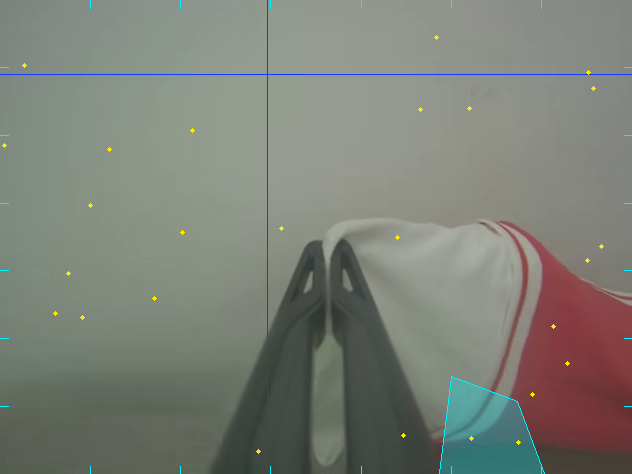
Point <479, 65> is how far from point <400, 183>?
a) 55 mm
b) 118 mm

b

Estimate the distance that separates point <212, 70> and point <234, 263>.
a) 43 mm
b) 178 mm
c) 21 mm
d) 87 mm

b

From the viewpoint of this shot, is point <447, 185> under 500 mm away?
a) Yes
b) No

a

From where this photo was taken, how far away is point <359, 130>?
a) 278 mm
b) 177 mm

a

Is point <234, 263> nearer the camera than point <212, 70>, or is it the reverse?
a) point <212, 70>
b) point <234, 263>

a

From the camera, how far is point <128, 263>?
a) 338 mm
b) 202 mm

a

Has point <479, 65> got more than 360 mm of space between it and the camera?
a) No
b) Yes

a

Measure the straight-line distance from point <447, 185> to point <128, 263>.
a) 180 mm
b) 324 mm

b

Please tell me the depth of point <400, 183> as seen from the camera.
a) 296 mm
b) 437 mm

a

